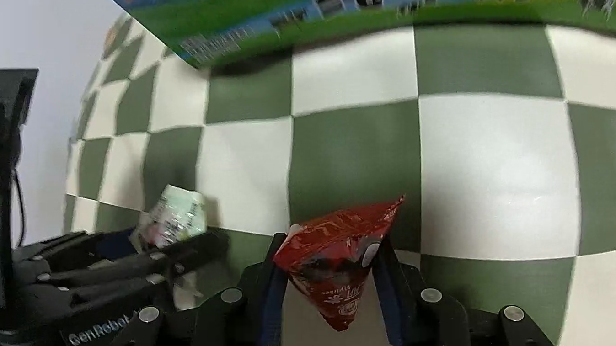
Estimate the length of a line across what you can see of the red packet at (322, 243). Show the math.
Physical size ≈ 3.1 cm
Endpoints: (290, 230), (369, 263)
Apparent size = sqrt((369 - 290)^2 + (263 - 230)^2) = 86 px
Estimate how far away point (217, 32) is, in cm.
16.3
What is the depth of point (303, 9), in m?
0.147
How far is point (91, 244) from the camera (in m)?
0.122
